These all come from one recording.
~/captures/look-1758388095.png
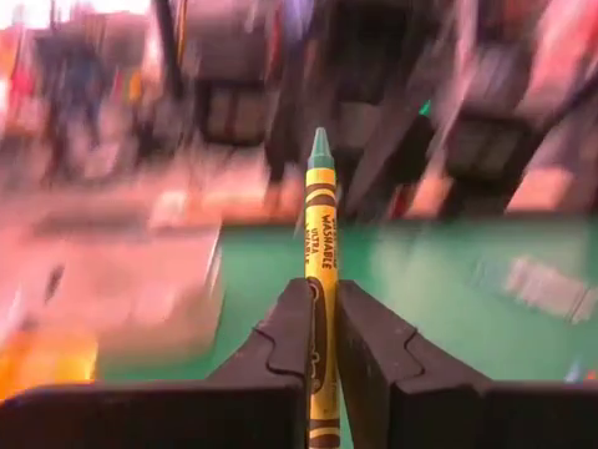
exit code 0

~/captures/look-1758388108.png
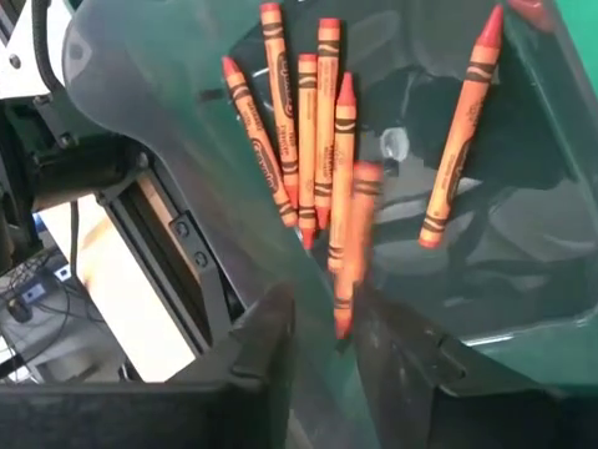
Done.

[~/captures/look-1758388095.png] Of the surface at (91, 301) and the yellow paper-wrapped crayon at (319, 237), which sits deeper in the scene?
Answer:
The surface at (91, 301).
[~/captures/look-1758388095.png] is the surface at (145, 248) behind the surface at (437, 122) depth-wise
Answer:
Yes.
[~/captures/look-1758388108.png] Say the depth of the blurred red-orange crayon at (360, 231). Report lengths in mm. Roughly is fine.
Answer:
196 mm.
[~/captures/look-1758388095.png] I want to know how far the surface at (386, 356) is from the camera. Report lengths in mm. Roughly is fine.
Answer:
About 66 mm.
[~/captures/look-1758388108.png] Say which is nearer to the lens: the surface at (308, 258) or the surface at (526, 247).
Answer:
The surface at (526, 247) is nearer.
